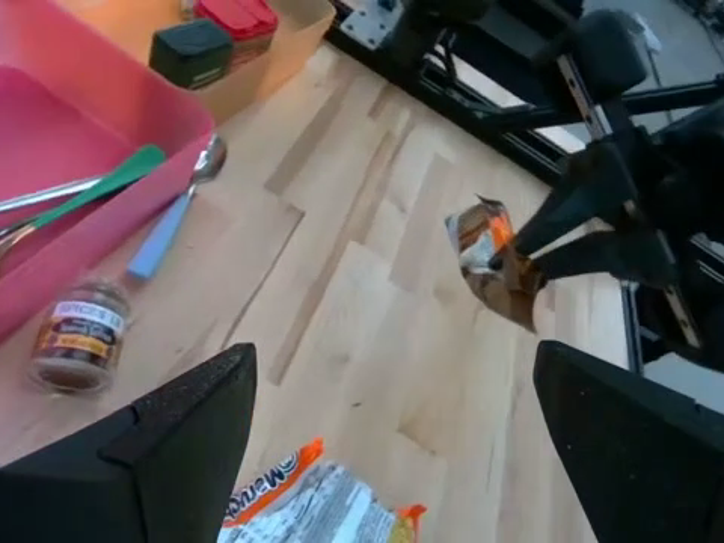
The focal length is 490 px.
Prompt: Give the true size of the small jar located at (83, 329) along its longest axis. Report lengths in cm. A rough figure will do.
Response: About 6 cm.

